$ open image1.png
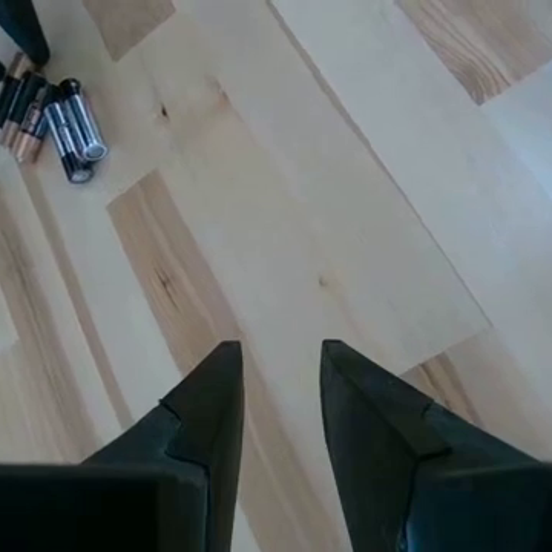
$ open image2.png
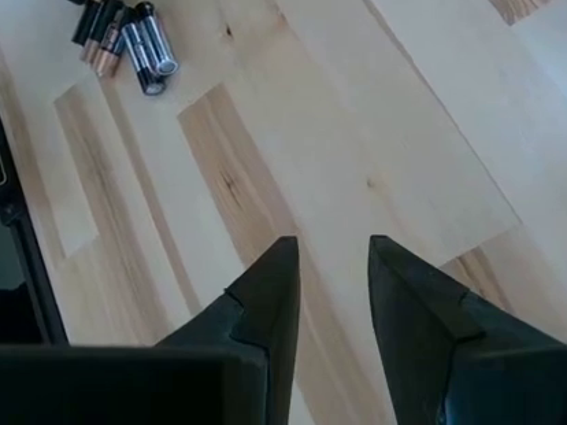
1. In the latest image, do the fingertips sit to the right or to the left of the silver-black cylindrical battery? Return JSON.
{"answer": "right"}
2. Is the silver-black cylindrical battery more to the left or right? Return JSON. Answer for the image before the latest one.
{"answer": "left"}
